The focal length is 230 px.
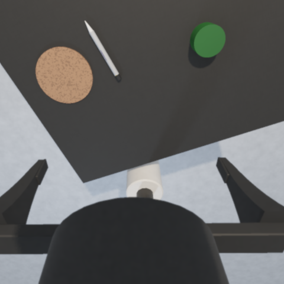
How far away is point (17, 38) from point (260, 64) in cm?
42.2

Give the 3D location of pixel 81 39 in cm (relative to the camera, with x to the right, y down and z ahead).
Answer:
(-10.3, -17.3, 38.4)

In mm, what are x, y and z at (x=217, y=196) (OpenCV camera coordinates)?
(525, 383, 1649)

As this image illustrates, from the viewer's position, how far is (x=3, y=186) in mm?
1542

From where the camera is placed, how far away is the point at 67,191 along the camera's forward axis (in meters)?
1.586

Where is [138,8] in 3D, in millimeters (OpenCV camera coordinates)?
(-6, -210, 364)

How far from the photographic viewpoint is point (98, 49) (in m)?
0.395

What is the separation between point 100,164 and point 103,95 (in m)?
0.168

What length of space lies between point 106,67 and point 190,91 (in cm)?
16.4

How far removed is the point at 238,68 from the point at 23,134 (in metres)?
1.256

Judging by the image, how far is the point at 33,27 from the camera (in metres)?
0.371

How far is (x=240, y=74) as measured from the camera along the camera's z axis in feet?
1.406

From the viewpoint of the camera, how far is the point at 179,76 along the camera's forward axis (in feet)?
1.396

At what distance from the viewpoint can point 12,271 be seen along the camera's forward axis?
213.1 centimetres

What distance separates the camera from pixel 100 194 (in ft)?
5.272

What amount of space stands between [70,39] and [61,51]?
0.078ft

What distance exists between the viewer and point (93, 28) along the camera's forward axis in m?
0.376
